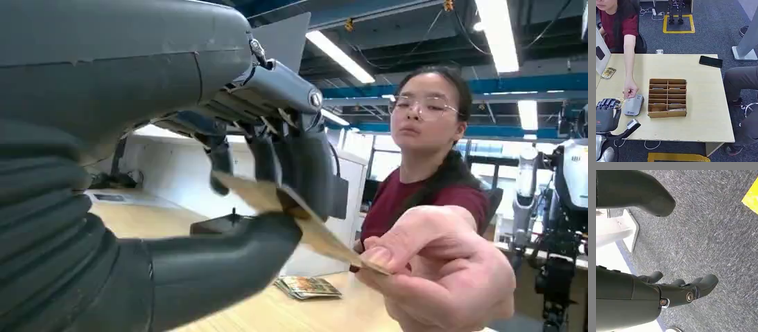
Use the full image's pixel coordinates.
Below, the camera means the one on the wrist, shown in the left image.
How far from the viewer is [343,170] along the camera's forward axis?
586 mm

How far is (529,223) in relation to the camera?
169.6 centimetres

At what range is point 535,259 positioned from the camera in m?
1.654

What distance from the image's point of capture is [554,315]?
1524 mm

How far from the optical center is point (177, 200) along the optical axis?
108.1 centimetres

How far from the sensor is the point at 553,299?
1.540 m

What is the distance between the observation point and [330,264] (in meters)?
0.598

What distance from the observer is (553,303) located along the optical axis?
1.541m
